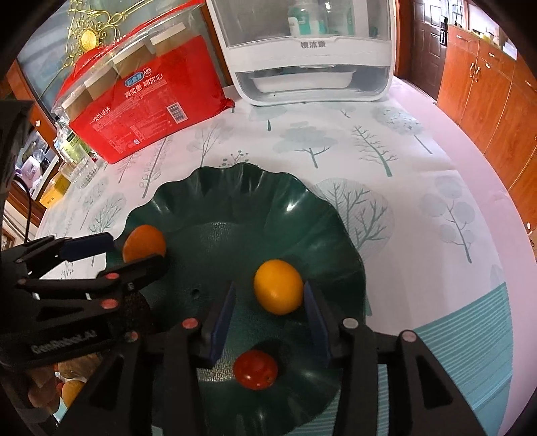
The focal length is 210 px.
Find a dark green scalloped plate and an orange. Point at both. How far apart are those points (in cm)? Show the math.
Dark green scalloped plate: at (230, 220), depth: about 17.8 cm
Orange: at (278, 288), depth: about 11.9 cm
Gap in the image plane: about 5.9 cm
Depth gap = 17.8 - 11.9 = 5.9 cm
Distance = sqrt(gap in the image plane^2 + depth gap^2) = sqrt(5.9^2 + 5.9^2) = 8.3 cm
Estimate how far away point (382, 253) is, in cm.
14.6
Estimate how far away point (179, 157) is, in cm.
26.6
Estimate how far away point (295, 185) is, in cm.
16.3
